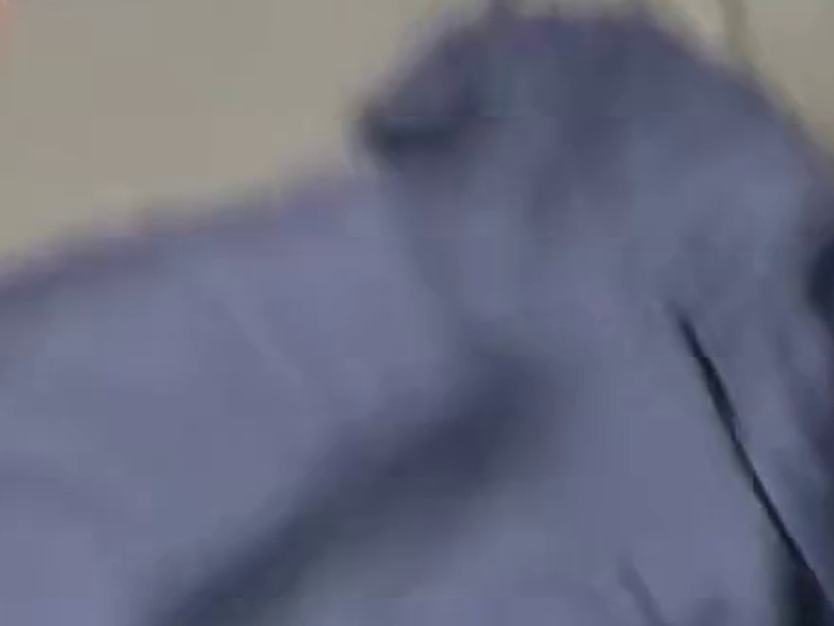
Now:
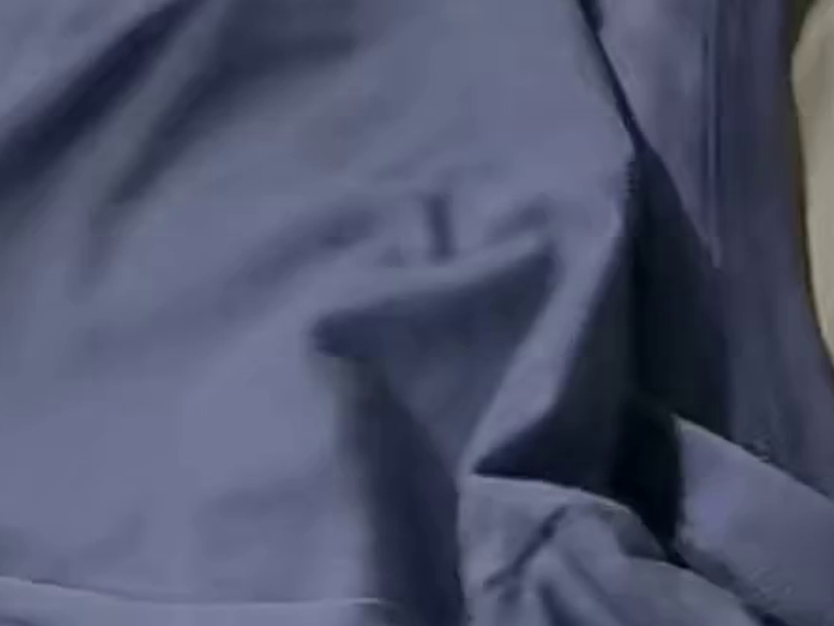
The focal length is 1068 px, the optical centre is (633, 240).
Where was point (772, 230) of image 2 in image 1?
out of view
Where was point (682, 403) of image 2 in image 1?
out of view
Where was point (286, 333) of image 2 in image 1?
out of view
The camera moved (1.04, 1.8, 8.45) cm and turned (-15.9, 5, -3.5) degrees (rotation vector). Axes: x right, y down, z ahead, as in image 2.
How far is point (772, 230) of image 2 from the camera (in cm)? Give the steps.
In image 1: out of view, so can't triangulate
Estimated depth: about 20.0 cm
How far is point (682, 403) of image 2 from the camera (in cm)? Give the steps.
In image 1: out of view, so can't triangulate
Estimated depth: about 18.0 cm
